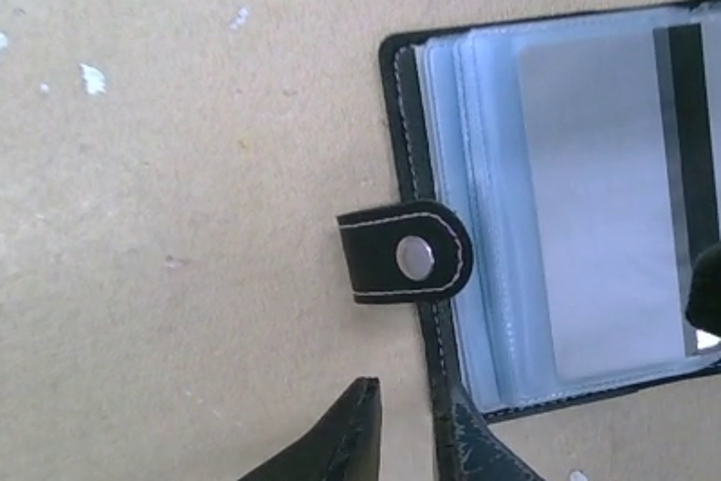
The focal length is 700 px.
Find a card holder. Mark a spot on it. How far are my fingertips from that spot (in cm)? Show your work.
Where the fingertips would meet: pixel (406, 392), depth ≈ 14.8 cm
Card holder: pixel (590, 146), depth ≈ 17.5 cm
Ahead = object depth - fingertip depth = 17.5 - 14.8 = 2.7 cm
Right of the fingertips ≈ 4.4 cm
Down from the fingertips ≈ -5.7 cm
Straight-line distance = sqrt(ahead^2 + right^2 + down^2) = sqrt(2.7^2 + 4.4^2 + (-5.7)^2) = 7.7 cm
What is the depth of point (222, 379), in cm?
17.9
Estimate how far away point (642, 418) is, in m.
0.203
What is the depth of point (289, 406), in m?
0.183
